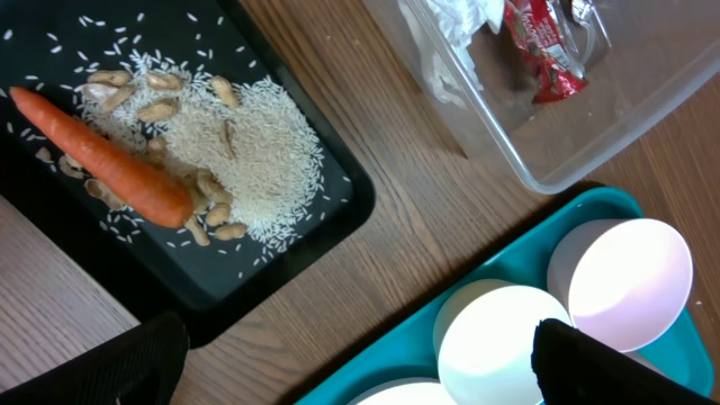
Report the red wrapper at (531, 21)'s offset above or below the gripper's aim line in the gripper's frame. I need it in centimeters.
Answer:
Move the gripper 7.5 cm up.
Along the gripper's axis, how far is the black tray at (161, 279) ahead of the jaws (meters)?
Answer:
0.157 m from the fingertips.
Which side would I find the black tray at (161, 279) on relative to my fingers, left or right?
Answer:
The answer is left.
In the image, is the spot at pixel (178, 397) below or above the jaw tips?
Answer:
The spot at pixel (178, 397) appears below the jaw tips in the image.
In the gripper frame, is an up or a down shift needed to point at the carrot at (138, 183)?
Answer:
Shift down.
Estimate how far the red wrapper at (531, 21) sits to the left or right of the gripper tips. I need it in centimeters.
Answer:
Close to 11.9 cm to the right.
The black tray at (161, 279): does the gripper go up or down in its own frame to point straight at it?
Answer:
It's down.
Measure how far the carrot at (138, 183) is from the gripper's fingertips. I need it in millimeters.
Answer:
I estimate 208 mm.
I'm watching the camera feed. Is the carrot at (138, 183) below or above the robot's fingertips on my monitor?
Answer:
In the picture, the carrot at (138, 183) is above the robot's fingertips.
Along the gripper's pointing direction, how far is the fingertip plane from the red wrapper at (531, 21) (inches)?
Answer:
8.4 in ahead.
